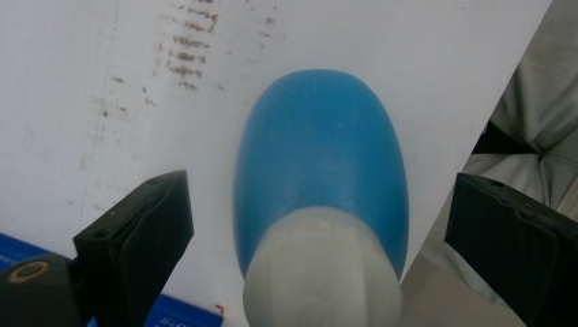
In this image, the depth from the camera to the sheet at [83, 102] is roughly 9.8 in.
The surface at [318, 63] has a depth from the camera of 8.9 in.
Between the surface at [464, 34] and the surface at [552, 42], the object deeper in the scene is the surface at [552, 42].
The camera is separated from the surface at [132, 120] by 9.8 in.
